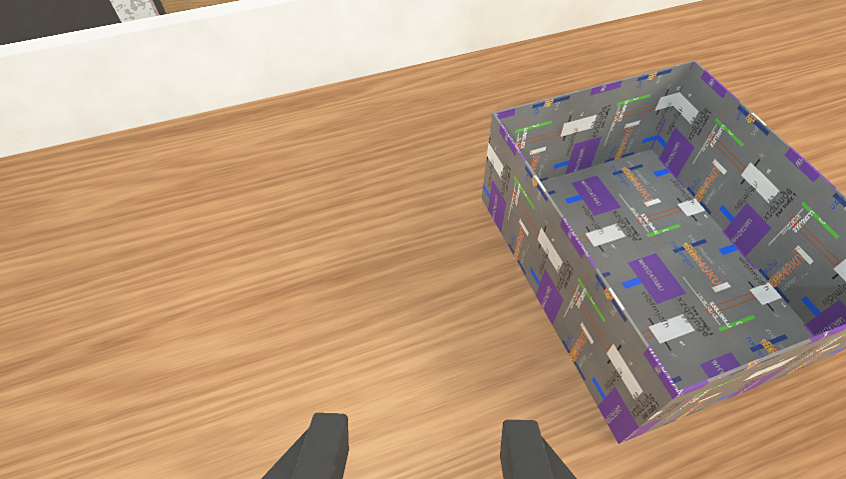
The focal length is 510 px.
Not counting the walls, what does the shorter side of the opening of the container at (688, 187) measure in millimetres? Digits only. 185
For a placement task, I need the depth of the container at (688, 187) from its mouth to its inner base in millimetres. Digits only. 103
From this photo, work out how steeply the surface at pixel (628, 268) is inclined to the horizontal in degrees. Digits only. 0
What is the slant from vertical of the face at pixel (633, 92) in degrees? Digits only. 0
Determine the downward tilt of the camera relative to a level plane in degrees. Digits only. 55
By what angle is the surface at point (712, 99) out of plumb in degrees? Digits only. 0
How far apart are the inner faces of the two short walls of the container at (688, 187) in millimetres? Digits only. 233
